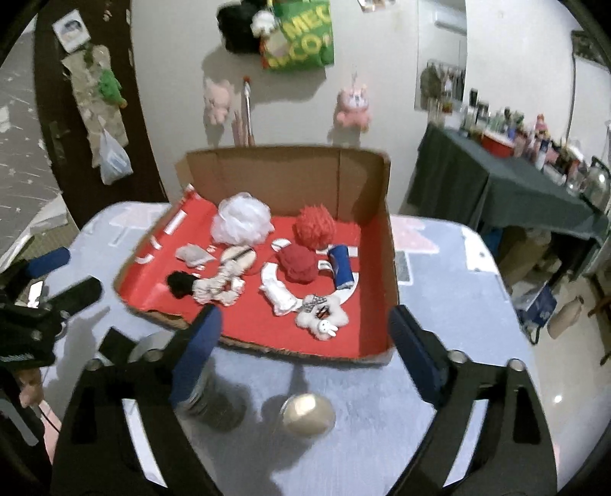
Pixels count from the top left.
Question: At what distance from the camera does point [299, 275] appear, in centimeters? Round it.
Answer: 31 cm

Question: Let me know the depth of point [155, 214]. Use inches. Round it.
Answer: 19 in

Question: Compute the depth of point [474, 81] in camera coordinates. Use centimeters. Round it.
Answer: 80 cm

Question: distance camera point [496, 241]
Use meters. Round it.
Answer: 1.00 m

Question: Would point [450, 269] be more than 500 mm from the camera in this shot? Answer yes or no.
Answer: no

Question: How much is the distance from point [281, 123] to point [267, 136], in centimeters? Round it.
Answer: 12 cm

